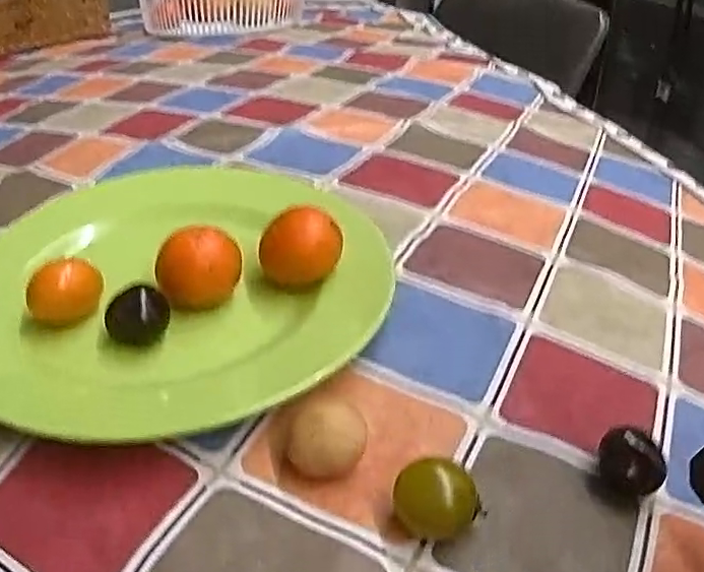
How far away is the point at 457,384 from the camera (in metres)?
0.26

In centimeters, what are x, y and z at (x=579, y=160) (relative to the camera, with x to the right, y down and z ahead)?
(19.0, -11.4, 50.1)

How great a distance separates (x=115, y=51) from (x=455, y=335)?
2.271 ft

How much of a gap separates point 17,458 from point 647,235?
397mm

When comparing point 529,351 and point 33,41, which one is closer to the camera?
point 529,351

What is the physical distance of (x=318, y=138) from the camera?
0.48 metres

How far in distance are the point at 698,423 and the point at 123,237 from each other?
1.014 feet

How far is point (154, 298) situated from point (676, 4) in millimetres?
1766

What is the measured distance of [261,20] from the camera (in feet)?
2.77

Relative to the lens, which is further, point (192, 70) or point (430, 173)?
point (192, 70)

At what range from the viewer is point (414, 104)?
0.57 meters

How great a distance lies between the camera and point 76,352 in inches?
10.04

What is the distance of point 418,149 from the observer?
472mm

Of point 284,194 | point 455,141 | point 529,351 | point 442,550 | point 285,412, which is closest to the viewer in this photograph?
point 442,550

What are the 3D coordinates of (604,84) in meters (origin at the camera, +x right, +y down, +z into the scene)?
(0.801, -0.686, 1.840)

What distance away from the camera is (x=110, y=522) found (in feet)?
0.62

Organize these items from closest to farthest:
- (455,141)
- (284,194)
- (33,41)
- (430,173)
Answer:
1. (284,194)
2. (430,173)
3. (455,141)
4. (33,41)

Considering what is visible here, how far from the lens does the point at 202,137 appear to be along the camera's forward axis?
1.555 ft

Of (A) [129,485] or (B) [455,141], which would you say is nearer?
(A) [129,485]

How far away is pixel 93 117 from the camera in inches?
20.81

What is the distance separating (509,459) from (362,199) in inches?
8.32

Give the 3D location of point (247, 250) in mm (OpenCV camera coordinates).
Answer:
(-54, -19, 324)

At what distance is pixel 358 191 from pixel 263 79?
0.28 m
